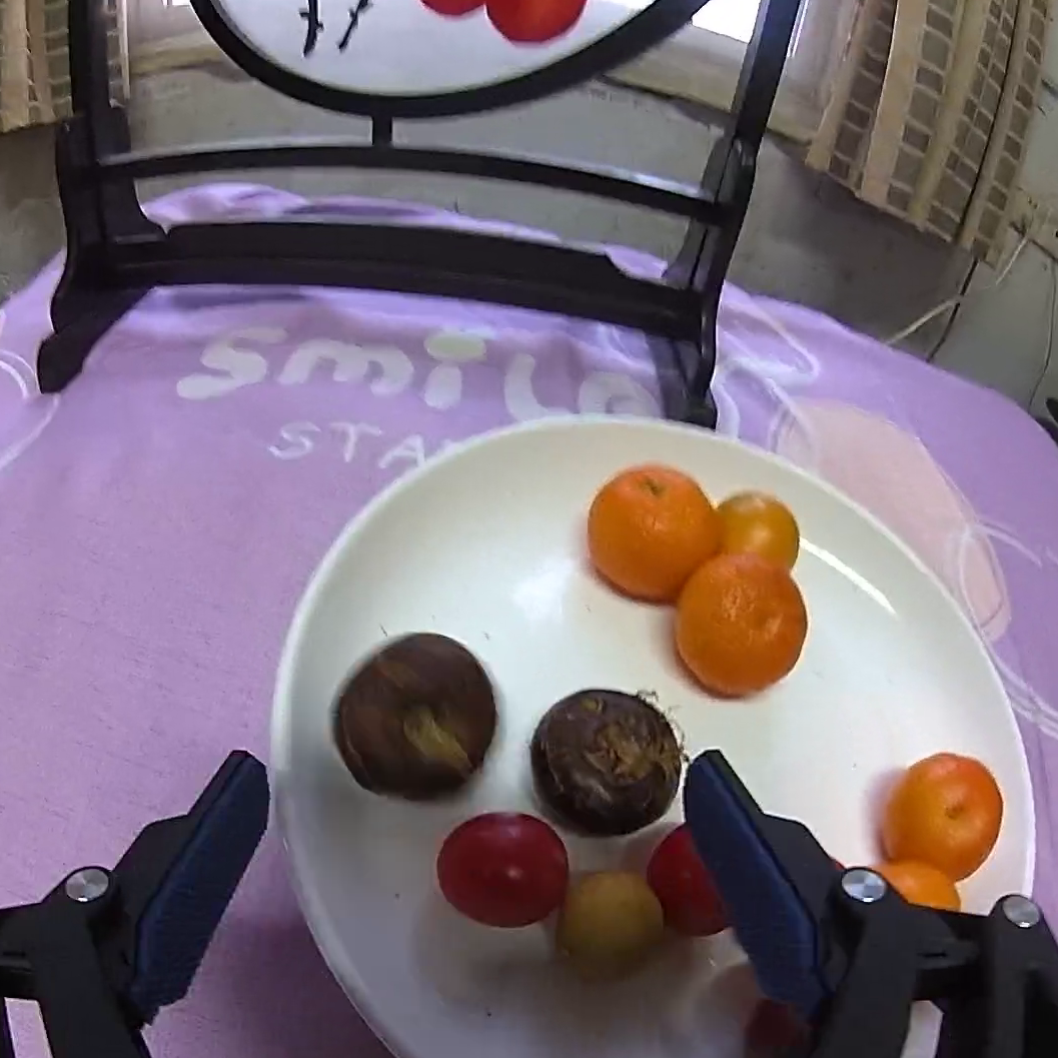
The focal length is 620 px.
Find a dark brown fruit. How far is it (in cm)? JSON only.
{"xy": [413, 716], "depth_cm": 14.0}
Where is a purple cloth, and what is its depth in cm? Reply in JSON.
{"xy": [2, 652], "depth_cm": 16.9}
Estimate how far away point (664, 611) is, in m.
0.213
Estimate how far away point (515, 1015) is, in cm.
12.4
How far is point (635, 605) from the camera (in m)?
0.213
